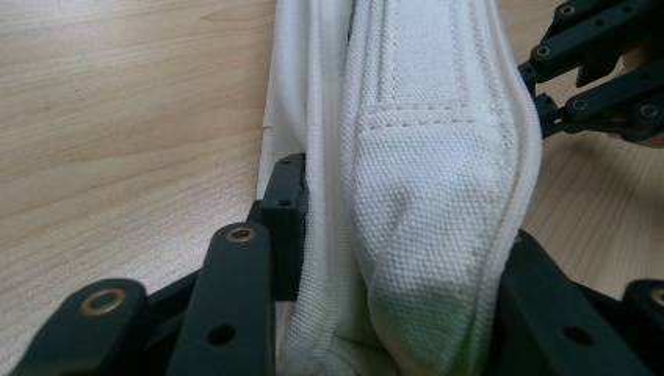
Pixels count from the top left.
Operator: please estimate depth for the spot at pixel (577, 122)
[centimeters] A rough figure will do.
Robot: 15 cm
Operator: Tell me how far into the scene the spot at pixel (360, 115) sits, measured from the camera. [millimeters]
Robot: 84 mm
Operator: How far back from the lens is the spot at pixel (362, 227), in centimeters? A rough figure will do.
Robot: 8 cm
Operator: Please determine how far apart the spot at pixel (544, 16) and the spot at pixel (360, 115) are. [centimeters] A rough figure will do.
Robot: 35 cm
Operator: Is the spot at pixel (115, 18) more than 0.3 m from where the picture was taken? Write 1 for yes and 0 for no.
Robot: 0
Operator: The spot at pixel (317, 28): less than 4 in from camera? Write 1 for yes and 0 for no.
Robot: 0
